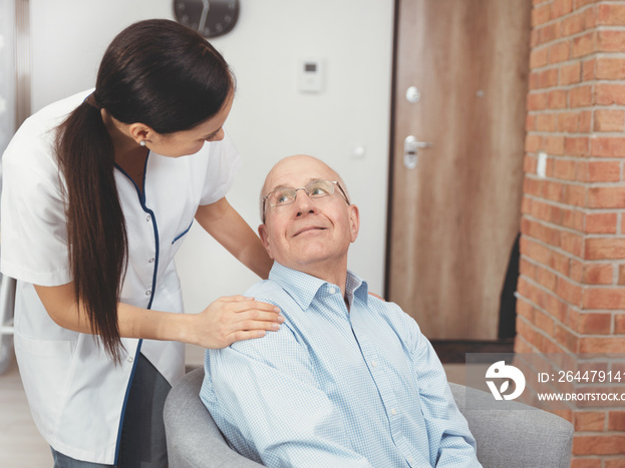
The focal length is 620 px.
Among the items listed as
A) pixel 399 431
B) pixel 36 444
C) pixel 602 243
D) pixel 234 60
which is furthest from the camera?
pixel 234 60

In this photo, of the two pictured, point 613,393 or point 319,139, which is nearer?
point 613,393

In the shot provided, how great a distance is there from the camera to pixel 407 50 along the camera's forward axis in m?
3.60

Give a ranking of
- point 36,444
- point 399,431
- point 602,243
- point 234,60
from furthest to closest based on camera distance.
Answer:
point 234,60 → point 36,444 → point 602,243 → point 399,431

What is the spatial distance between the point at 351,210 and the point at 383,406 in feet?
1.54

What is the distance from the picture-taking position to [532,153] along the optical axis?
2349mm

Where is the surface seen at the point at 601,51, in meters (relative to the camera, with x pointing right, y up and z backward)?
(0.86, 0.54, -1.86)

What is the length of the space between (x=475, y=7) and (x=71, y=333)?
309cm

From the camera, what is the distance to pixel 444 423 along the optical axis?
4.30ft

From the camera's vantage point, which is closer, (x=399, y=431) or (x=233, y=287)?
(x=399, y=431)

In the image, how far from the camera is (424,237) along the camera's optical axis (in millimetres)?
3705

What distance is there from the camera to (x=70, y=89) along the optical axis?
3.52 meters

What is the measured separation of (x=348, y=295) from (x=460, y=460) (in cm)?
43

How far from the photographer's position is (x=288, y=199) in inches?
55.1

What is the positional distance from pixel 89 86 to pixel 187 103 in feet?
9.00

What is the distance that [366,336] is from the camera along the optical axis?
132 cm

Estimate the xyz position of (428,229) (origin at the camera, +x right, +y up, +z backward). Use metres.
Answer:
(0.69, 0.02, -3.70)

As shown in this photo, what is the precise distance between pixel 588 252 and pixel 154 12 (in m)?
2.68

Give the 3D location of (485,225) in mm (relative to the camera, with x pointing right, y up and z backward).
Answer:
(1019, 47, -3689)

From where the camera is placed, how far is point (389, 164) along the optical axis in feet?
11.9

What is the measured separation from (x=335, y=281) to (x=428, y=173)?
2.37 m

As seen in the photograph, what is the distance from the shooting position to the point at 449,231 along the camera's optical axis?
3.70m

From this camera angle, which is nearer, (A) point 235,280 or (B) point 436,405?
(B) point 436,405
